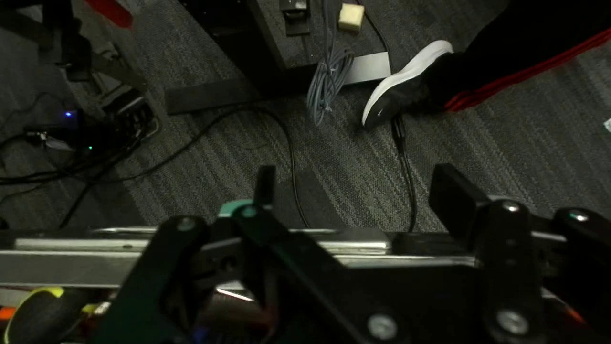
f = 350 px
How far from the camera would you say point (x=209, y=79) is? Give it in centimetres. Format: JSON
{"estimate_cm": 121.8}
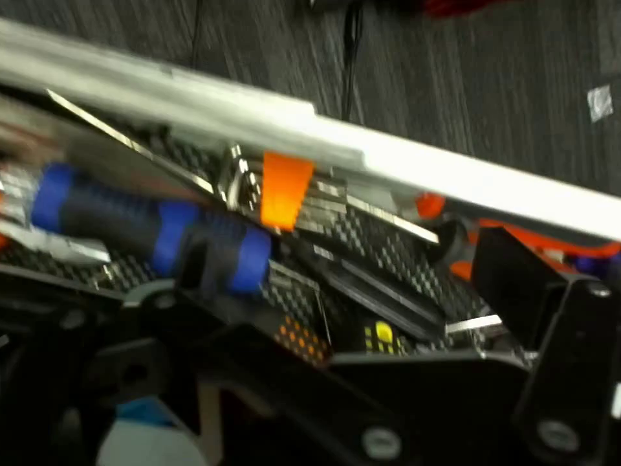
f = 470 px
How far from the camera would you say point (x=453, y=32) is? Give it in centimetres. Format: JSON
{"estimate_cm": 118.4}
